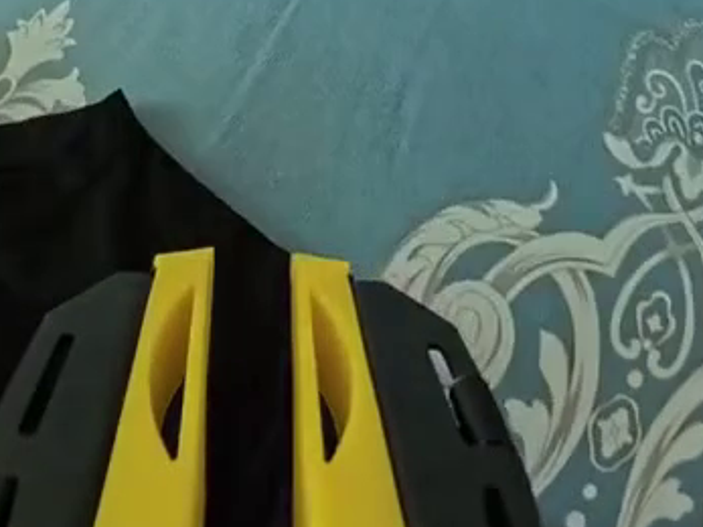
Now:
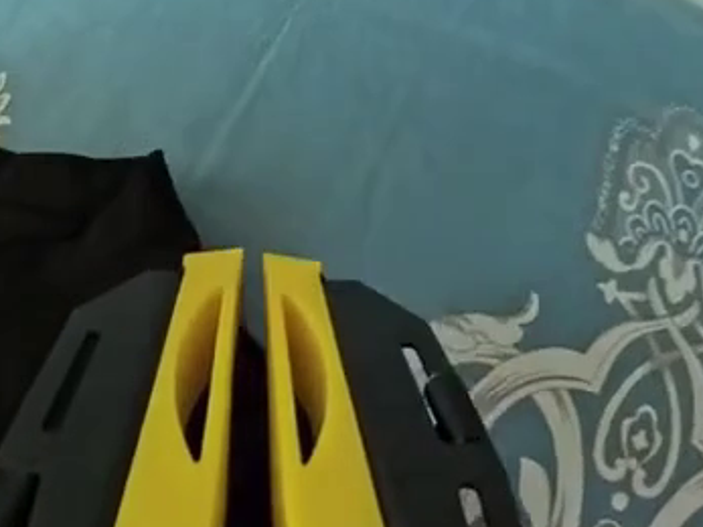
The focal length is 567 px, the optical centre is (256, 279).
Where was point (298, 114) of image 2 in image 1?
[336, 28]
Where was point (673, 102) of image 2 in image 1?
[691, 17]
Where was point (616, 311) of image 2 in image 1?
[633, 202]
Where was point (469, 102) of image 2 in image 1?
[493, 15]
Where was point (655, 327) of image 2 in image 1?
[670, 220]
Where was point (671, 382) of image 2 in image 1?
[686, 271]
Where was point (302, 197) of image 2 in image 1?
[340, 99]
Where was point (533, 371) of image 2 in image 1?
[552, 253]
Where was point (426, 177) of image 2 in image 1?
[453, 81]
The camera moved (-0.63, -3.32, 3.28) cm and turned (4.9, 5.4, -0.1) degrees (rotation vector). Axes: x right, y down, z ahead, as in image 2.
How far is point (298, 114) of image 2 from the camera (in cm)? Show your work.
In image 1: (336, 28)
Lens distortion: too large to triangulate
Estimated depth ≈ 31.4 cm
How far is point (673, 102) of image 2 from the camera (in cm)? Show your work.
In image 1: (691, 17)
Lens distortion: too large to triangulate
Estimated depth ≈ 29.9 cm
